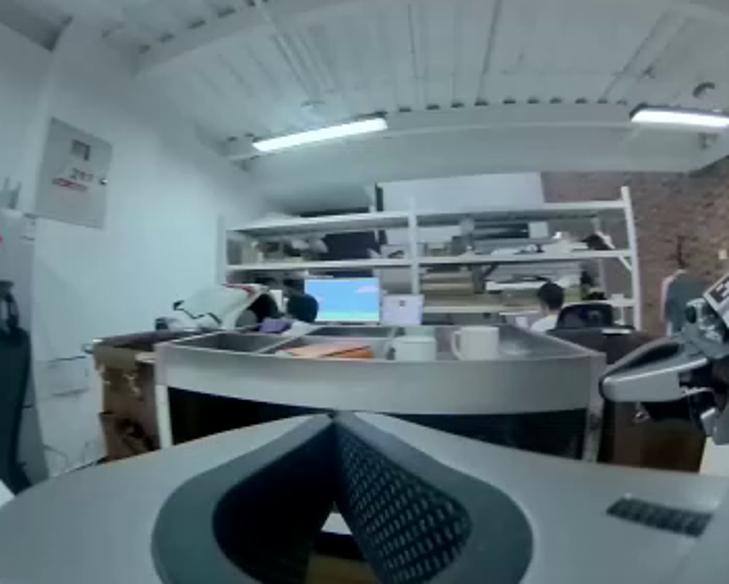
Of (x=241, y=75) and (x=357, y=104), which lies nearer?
(x=241, y=75)

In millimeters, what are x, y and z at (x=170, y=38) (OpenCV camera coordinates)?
(-1266, -1693, 1439)

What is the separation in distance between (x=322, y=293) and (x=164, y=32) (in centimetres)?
223.6

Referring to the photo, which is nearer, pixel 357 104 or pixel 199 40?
pixel 199 40

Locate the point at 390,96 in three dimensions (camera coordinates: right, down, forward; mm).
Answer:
(259, -1708, 2425)

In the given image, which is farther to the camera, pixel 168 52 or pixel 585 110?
pixel 585 110

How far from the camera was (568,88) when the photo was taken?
216.1 cm

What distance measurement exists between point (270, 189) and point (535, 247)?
115.72 inches

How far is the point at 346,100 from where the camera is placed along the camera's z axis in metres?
2.459

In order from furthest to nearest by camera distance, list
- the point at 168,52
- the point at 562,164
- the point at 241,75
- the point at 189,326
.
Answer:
the point at 562,164 → the point at 241,75 → the point at 168,52 → the point at 189,326

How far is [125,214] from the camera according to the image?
167.7 cm

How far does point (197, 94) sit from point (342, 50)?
1.310 m

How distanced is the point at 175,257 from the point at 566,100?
12.359 ft

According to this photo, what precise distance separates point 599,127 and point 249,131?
12.297 ft

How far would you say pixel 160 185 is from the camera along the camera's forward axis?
6.855 ft

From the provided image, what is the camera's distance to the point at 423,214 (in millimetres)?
2661

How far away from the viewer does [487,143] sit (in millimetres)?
2959

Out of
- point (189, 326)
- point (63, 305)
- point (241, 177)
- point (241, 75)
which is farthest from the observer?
point (241, 177)

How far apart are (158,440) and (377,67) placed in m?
2.578

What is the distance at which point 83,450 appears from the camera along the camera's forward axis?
4.415 ft

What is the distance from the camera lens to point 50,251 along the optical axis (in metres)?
1.181

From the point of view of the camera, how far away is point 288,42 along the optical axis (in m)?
1.689

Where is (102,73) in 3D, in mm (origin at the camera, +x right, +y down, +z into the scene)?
(-1670, -1397, 1300)
